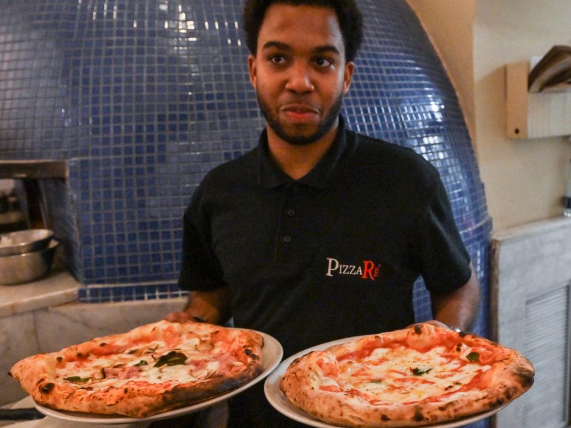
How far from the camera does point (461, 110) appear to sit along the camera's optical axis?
3068 mm

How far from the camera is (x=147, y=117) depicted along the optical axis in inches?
92.0

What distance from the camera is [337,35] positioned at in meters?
1.58

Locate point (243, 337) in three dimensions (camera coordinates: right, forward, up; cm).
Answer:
(-11, 149, -34)

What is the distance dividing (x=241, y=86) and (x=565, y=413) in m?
3.04

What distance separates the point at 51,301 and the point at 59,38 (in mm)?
1150

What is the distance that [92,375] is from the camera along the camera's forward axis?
147 cm

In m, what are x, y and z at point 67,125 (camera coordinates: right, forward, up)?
(-0.93, 2.37, 0.38)

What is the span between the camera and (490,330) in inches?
121

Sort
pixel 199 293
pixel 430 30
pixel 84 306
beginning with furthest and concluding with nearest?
1. pixel 430 30
2. pixel 84 306
3. pixel 199 293

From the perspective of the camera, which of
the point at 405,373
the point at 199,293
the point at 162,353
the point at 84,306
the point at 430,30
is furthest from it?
the point at 430,30

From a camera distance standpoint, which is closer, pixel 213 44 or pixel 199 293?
pixel 199 293

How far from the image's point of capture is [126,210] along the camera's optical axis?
7.57 feet

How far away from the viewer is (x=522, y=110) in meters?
3.03

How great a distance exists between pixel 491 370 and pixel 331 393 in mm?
378

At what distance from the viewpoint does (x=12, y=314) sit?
227 cm

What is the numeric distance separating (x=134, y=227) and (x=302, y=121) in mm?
1056

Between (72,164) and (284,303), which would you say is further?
(72,164)

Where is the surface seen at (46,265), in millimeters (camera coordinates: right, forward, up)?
(-1089, 2523, -232)

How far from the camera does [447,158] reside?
2.77 m

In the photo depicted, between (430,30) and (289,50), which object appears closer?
(289,50)

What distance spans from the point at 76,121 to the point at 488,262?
2.21 meters

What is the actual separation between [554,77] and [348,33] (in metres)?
1.90
